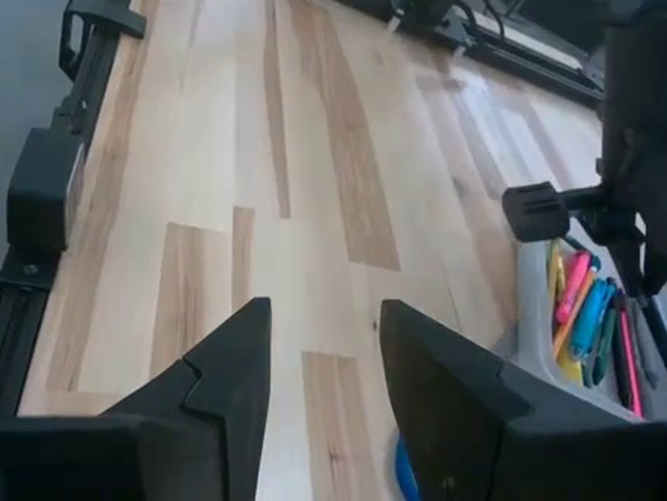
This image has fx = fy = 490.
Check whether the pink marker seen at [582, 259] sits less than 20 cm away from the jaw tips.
no
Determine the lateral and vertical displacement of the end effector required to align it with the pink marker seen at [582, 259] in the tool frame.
27.0 cm to the right; 12.6 cm down
